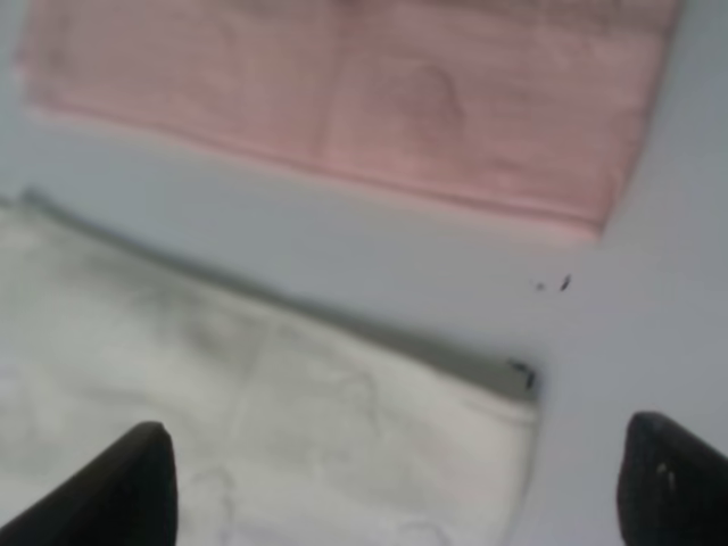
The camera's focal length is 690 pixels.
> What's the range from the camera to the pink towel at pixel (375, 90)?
275 mm
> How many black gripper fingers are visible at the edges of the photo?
Two gripper fingers
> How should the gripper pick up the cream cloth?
It should pinch the cloth gently at an edge or corner and lift it slowly.
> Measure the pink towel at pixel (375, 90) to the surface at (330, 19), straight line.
32 mm
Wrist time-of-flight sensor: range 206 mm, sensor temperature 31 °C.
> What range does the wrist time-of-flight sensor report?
206 mm
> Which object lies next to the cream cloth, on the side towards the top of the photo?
A pink cloth
